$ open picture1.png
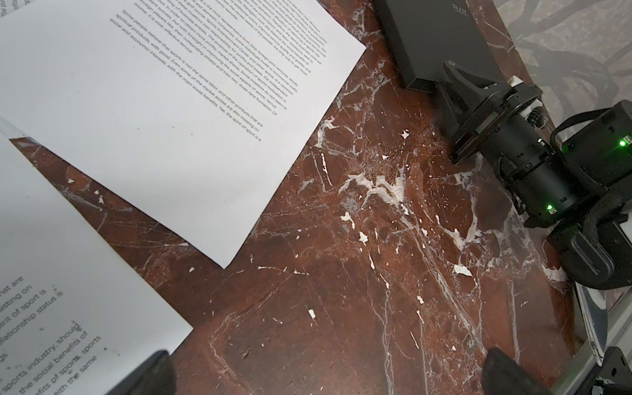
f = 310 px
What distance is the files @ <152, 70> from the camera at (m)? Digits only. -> 0.250
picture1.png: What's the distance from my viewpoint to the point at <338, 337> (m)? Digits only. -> 0.255
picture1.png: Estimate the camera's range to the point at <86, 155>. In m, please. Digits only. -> 0.213
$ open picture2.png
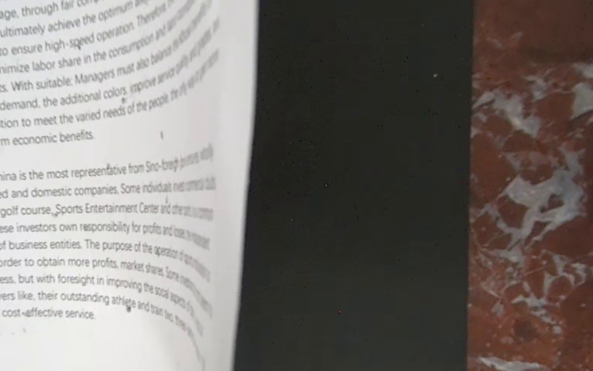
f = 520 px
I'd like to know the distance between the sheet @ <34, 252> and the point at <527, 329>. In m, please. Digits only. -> 0.170
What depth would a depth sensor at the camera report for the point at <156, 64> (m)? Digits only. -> 0.170
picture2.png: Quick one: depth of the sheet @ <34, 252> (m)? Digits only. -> 0.163
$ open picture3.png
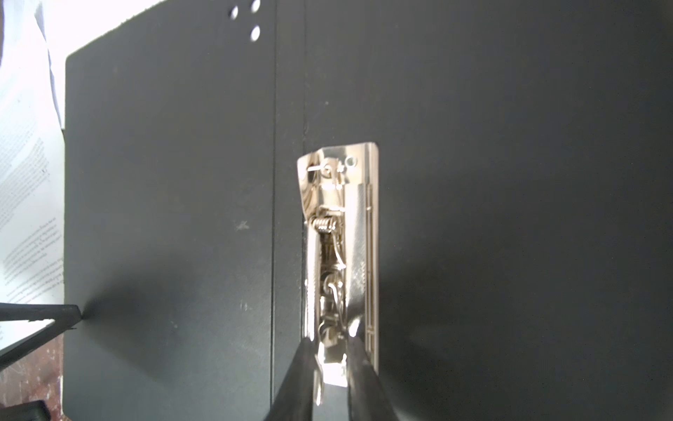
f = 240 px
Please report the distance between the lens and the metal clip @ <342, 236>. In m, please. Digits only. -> 0.100
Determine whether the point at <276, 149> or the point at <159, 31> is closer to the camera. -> point at <276, 149>
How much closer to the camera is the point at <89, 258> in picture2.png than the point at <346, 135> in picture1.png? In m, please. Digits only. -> 0.159
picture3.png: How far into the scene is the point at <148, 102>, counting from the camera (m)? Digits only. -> 0.169
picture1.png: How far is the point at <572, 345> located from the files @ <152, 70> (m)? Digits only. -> 0.551
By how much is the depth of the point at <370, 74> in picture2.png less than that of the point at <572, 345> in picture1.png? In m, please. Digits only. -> 0.211
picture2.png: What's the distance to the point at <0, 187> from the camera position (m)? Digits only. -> 0.162
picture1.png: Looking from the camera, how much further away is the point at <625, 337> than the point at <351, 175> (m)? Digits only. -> 0.144
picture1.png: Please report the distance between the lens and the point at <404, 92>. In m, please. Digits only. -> 0.392
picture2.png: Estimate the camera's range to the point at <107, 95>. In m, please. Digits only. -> 0.167
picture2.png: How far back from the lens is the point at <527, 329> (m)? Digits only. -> 0.192
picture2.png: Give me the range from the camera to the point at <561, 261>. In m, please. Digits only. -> 0.194
